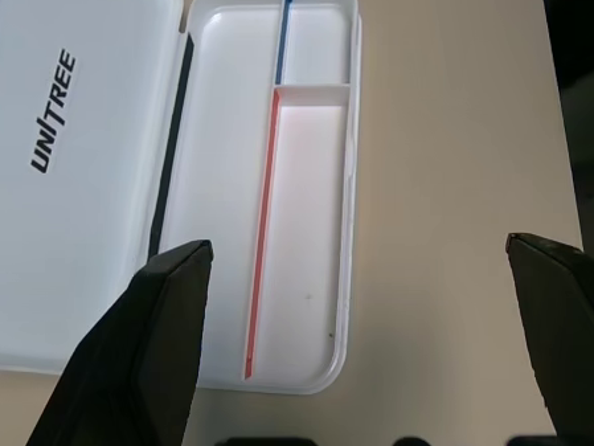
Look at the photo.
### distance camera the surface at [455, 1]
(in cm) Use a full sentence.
The surface at [455, 1] sits 26.7 centimeters from the camera.

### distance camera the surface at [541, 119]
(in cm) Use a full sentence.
The surface at [541, 119] sits 23.7 centimeters from the camera.

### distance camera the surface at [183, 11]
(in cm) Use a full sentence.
The surface at [183, 11] sits 28.3 centimeters from the camera.

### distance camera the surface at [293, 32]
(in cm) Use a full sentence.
The surface at [293, 32] sits 26.9 centimeters from the camera.

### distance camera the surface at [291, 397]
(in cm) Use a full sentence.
The surface at [291, 397] sits 20.4 centimeters from the camera.

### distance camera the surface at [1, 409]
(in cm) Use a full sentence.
The surface at [1, 409] sits 21.4 centimeters from the camera.

